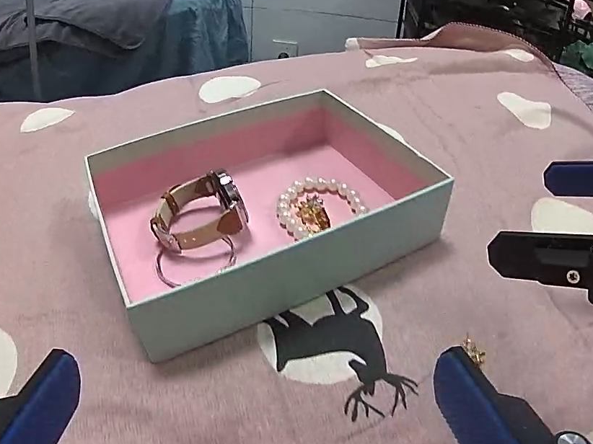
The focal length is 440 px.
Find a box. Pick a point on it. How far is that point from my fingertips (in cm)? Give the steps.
Where the fingertips would meet: at (253, 339), depth: about 13.1 cm
Box: at (273, 143), depth: about 35.3 cm
Forward = object depth - fingertip depth = 35.3 - 13.1 = 22.2 cm
Right of the fingertips: about 1.6 cm
Down from the fingertips: about -9.9 cm
Total distance = sqrt(forward^2 + right^2 + down^2) = sqrt(22.2^2 + 1.6^2 + (-9.9)^2) = 24.4 cm
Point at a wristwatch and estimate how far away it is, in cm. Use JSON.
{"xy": [217, 186], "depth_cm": 28.1}
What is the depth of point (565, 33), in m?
0.73
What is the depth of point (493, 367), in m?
0.20
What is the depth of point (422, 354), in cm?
20.9
